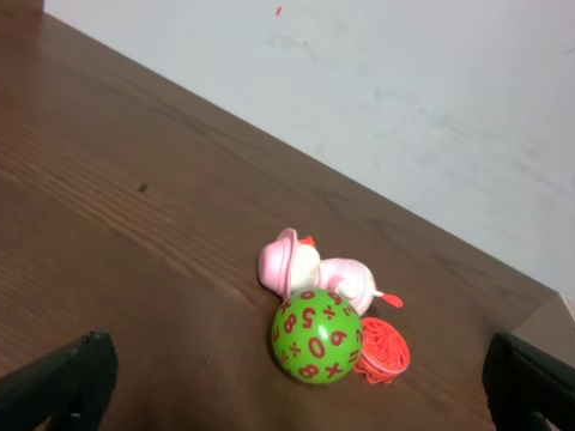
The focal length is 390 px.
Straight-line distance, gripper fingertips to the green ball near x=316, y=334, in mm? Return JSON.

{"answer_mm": 163}

